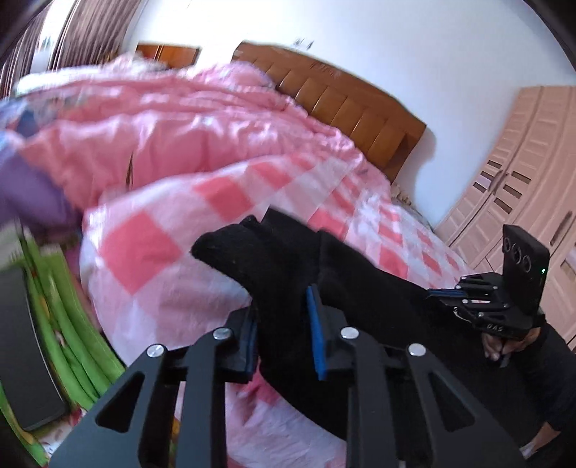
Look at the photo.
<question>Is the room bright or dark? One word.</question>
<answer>Bright</answer>
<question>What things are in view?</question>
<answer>Bed, bedding, headboard, black cloth, gripper, camera, wardrobe, curtains</answer>
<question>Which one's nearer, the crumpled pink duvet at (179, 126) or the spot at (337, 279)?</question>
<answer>the spot at (337, 279)</answer>
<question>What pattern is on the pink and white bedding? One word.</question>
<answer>Checked</answer>
